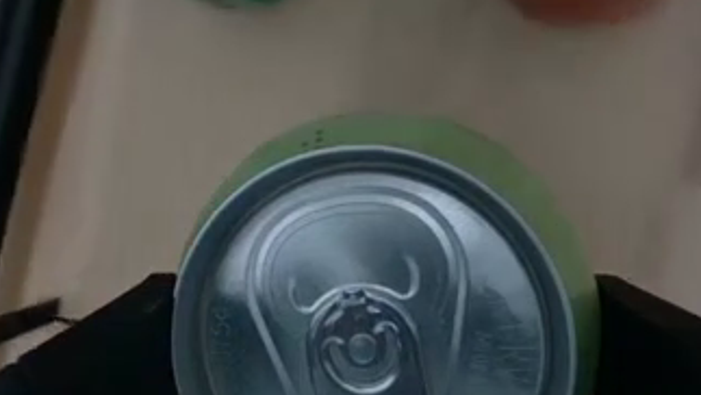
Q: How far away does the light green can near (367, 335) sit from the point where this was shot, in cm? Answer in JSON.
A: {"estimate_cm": 9.2}
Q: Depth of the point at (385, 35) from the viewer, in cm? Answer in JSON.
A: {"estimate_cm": 22.2}
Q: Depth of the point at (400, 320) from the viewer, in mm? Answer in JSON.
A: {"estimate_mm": 91}
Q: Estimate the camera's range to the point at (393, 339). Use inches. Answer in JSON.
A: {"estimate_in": 3.6}
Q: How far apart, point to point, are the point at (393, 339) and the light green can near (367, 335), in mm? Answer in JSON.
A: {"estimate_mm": 3}
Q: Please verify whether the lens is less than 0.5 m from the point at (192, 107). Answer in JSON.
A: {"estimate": true}
